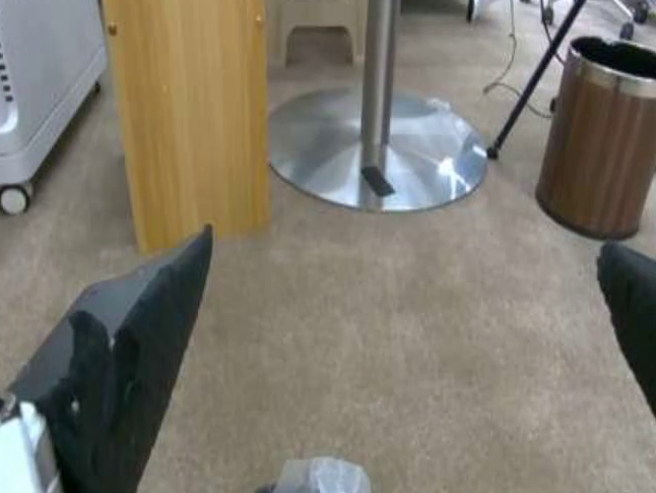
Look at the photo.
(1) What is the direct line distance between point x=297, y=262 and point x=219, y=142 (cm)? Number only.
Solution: 19.6
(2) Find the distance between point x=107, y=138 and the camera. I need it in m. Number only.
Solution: 1.161
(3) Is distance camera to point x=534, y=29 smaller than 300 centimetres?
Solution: yes
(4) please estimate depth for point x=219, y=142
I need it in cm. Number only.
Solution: 82.9
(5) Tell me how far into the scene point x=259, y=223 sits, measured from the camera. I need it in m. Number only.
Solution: 0.915
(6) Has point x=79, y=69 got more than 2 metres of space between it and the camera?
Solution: no
